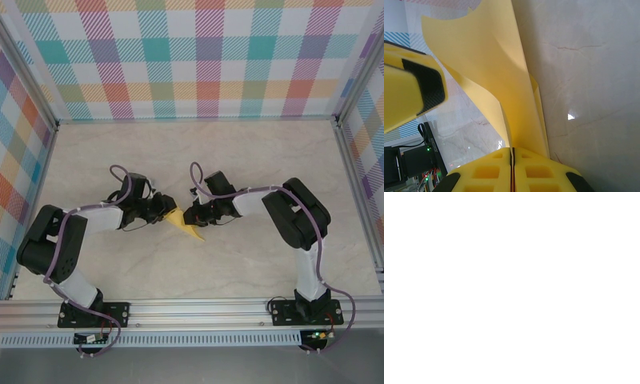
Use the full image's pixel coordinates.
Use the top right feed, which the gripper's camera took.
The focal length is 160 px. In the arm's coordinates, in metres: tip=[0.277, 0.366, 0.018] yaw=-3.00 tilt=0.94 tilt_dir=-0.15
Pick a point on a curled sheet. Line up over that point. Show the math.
Curled sheet: pixel (498, 68)
Where the gripper would land: (522, 151)
Gap right in the picture ≈ -0.018 m
Gap up in the picture ≈ 0.050 m
Picture right, in the arm's axes = (cos(yaw), sin(yaw)) = (cos(-3.00), sin(-3.00)) = (-0.990, -0.141)
Picture up, in the arm's axes = (-sin(yaw), cos(yaw)) = (0.141, -0.990)
Move = gap right · picture right + gap up · picture up = -0.018 · (-0.990, -0.141) + 0.050 · (0.141, -0.990) = (0.025, -0.047) m
Target = tip + move = (0.277, 0.366) + (0.025, -0.047) = (0.302, 0.319) m
Length of the move = √(0.025² + (-0.047)²) = 0.053 m
Lined up before the move (within 0.02 m)? 0.053 ≥ 0.02, so no
